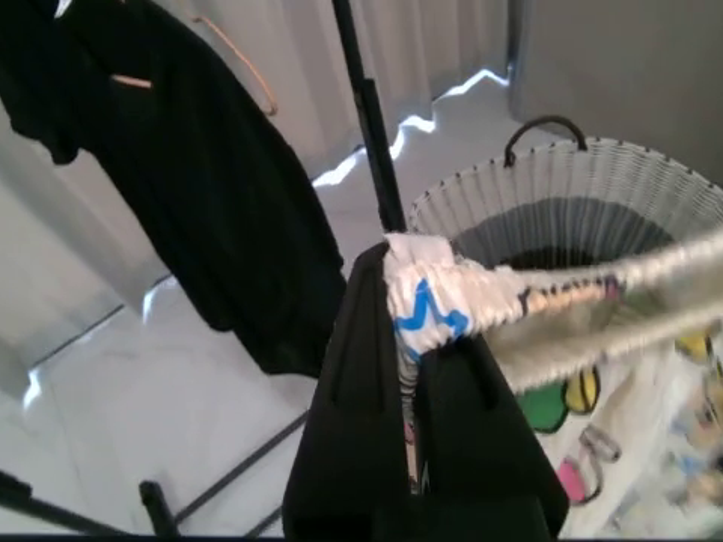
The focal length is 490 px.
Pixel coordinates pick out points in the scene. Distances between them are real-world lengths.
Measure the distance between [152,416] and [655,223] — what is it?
1.238 metres

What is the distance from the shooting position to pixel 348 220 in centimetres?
157.4

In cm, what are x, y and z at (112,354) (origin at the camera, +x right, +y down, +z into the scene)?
(-73.1, 24.6, 141.1)

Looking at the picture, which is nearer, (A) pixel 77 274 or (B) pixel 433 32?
(A) pixel 77 274

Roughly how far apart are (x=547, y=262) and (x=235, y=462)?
2.840 ft

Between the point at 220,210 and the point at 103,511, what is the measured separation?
96.8cm

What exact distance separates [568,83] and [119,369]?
159.2 cm

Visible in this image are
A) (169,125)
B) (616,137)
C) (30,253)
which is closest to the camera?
(169,125)

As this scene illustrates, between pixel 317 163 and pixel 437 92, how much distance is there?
1.854 feet

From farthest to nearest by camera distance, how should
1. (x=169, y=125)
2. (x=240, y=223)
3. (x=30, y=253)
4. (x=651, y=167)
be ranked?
(x=30, y=253) > (x=651, y=167) > (x=240, y=223) > (x=169, y=125)

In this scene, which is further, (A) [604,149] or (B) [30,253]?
(B) [30,253]

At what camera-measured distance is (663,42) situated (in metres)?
1.259

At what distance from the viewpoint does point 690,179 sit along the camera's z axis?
0.814m

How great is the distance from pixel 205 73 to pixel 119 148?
0.155 meters

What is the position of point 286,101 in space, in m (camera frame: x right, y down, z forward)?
(-0.227, -0.513, 1.476)

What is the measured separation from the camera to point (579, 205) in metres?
1.012

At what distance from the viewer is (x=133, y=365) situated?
1375 mm

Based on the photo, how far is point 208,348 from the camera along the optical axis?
136.2 centimetres

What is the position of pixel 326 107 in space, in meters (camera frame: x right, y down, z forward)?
(-0.116, -0.529, 1.581)

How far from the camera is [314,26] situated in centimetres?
138.4

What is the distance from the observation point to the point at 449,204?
968 millimetres

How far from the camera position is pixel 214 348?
1.358 meters
